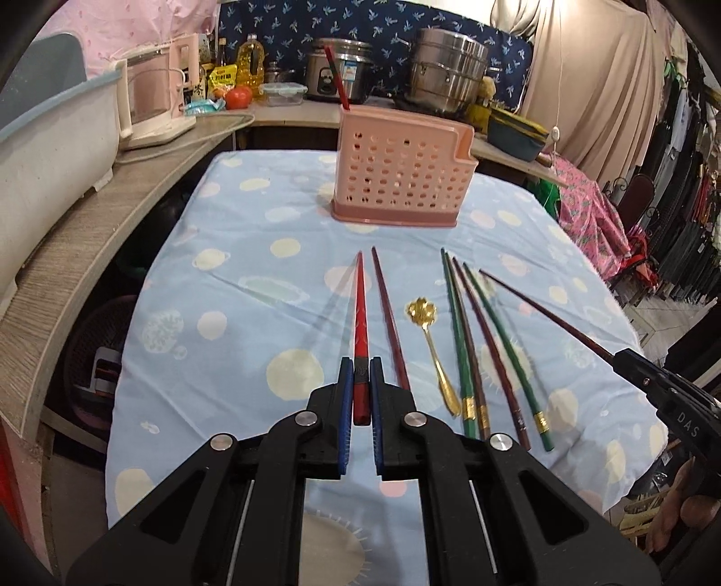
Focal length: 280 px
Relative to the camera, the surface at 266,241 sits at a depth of 312 millimetres.
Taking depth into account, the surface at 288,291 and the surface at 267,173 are 289 millimetres apart.
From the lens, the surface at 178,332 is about 213 millimetres away.
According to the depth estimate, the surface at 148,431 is 150 millimetres from the camera.
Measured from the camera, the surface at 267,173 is 439 millimetres away.
